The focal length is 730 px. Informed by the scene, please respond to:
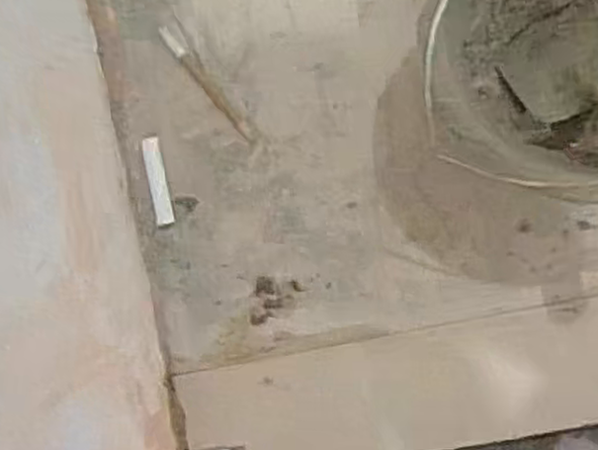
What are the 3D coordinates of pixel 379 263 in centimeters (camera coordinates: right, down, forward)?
(8.0, 3.9, 72.5)

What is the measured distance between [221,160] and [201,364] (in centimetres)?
21.0

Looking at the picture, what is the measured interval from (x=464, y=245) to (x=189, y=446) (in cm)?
34.9

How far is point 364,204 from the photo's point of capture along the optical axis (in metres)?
0.725

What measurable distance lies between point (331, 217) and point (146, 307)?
0.207 meters

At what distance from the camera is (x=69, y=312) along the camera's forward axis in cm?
56.4

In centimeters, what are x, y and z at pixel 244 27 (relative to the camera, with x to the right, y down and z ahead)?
(-5.4, -19.7, 72.8)

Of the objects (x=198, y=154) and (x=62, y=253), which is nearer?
(x=62, y=253)

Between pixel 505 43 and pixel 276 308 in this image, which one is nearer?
pixel 505 43

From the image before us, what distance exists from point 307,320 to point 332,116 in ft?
0.677

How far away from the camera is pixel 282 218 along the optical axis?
73.2 cm

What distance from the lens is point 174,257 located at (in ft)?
2.433

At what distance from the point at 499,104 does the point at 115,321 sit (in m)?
0.395

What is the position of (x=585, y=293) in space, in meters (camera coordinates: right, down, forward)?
(0.276, 0.066, 0.691)

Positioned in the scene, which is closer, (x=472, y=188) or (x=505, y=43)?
(x=505, y=43)

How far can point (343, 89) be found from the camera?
722 millimetres

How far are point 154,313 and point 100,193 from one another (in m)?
0.142

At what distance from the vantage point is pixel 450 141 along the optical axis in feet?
2.194

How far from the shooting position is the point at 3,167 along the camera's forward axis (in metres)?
0.515

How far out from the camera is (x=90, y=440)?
552mm

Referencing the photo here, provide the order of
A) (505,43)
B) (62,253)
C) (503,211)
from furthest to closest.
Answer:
(503,211) > (505,43) > (62,253)

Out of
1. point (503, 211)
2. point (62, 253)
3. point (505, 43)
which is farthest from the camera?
point (503, 211)

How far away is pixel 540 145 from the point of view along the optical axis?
650 millimetres
